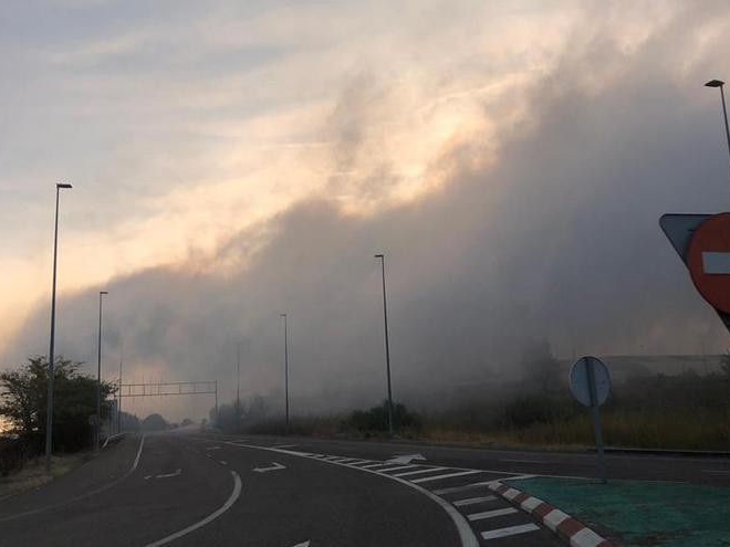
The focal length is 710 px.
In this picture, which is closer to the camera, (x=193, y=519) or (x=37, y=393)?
(x=193, y=519)

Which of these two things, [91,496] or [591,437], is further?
[591,437]

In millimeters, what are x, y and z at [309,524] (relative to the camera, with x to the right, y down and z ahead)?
(-911, 4108, 11629)

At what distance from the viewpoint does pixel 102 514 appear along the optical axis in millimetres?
15141

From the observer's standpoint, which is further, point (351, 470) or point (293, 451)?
point (293, 451)

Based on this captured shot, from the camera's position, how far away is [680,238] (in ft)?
19.2

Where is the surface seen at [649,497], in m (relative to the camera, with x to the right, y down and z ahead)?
(4.88, 3.85, 12.10)

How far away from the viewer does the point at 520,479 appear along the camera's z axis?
16.9 metres

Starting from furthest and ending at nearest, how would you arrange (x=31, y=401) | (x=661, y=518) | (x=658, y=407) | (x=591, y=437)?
(x=31, y=401) > (x=658, y=407) > (x=591, y=437) > (x=661, y=518)

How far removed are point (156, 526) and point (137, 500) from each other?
20.1 feet

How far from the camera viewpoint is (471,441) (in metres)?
41.3

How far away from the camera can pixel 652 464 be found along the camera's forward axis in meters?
20.3

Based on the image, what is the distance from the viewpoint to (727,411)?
33.1 m

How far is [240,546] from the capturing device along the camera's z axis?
32.3 ft

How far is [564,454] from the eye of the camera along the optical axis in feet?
88.7

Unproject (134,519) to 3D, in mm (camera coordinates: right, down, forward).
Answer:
(-4416, 4728, 13666)

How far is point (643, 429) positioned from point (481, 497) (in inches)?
781

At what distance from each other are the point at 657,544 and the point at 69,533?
965 cm

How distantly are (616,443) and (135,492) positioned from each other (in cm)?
2104

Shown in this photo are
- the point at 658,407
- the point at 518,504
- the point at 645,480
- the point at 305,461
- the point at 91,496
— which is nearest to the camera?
the point at 518,504

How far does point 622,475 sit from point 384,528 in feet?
27.6

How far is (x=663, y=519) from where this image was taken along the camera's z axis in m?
9.77

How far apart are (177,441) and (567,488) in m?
72.1
